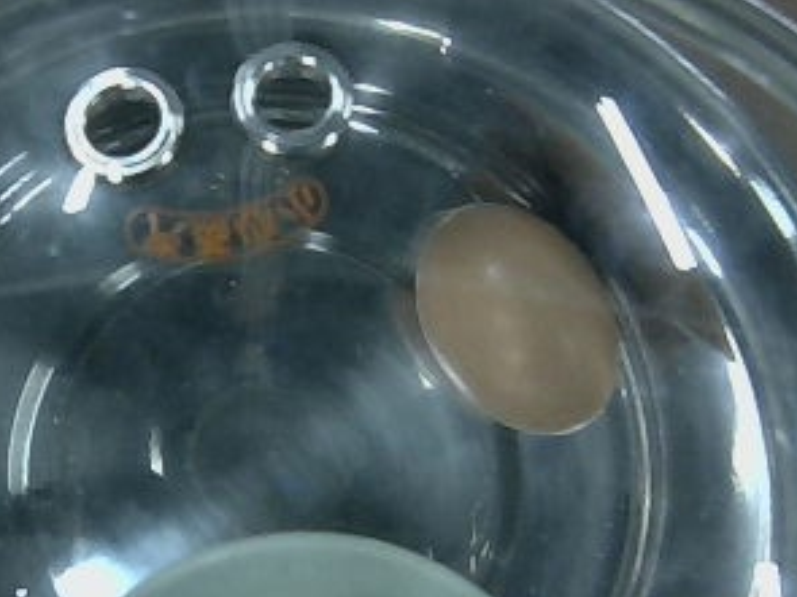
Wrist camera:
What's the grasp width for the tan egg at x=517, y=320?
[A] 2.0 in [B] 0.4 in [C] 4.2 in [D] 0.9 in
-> A
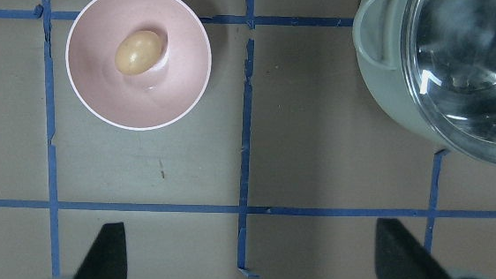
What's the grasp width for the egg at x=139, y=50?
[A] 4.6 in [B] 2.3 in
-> B
